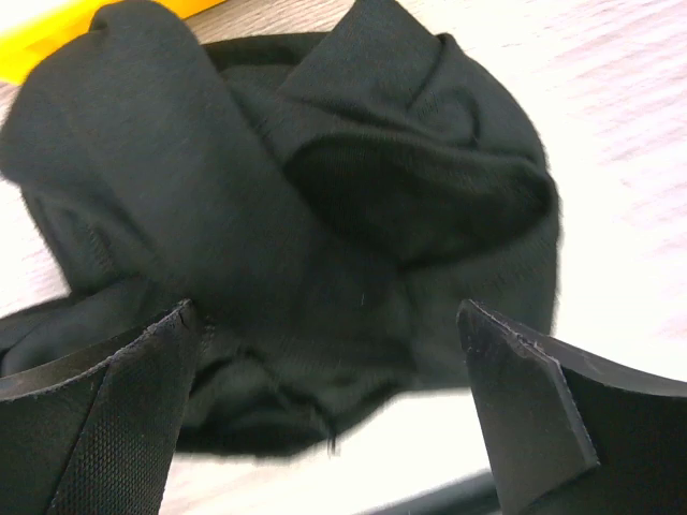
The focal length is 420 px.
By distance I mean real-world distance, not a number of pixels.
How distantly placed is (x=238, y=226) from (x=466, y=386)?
0.423ft

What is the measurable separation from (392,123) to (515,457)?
10.0 cm

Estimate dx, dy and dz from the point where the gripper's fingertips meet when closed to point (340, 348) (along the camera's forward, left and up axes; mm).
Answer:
(0, -2, -13)

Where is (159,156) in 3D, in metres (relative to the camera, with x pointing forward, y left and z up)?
(0.117, 0.052, 0.029)

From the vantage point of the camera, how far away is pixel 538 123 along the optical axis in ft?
0.635

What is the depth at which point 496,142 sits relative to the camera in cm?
13.7

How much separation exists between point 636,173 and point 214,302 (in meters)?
0.196

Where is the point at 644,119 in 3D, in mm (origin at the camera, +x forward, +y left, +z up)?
(193, -139, 65)

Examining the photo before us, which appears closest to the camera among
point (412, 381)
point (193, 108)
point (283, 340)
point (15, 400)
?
point (15, 400)

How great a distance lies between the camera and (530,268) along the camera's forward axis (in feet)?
0.467

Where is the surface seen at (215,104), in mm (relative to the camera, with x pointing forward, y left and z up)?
(117, 36, 43)

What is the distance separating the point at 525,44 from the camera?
0.190 metres

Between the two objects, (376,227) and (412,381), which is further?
(412,381)

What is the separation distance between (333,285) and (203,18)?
0.142 meters

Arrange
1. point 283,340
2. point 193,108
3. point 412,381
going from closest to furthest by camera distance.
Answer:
point 193,108 < point 283,340 < point 412,381

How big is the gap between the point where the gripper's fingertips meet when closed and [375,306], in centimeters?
1.6

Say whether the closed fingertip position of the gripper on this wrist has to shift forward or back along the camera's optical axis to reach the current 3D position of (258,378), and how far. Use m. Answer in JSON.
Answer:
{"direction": "forward", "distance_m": 0.026}

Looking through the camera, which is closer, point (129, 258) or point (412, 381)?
point (129, 258)

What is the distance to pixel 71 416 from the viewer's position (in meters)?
0.074

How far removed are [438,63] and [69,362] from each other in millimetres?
129

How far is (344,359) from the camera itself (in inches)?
5.96

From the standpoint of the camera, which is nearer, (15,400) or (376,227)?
(15,400)

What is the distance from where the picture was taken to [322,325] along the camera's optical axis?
14.2 cm

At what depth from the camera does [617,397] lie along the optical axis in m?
0.068

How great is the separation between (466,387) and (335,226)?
0.340 feet

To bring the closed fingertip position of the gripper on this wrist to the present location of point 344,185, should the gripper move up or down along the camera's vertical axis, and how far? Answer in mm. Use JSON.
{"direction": "up", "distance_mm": 43}

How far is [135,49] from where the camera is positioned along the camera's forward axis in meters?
0.115
